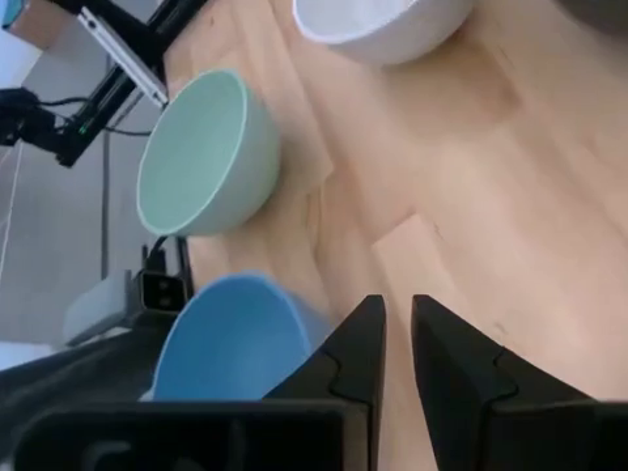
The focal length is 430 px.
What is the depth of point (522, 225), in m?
0.24
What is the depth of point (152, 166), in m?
0.39
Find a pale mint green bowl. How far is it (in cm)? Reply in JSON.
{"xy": [211, 161], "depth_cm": 41.4}
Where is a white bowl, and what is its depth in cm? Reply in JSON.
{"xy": [382, 32], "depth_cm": 25.8}
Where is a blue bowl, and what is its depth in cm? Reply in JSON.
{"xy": [245, 334], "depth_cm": 30.9}
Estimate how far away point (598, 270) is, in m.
0.22
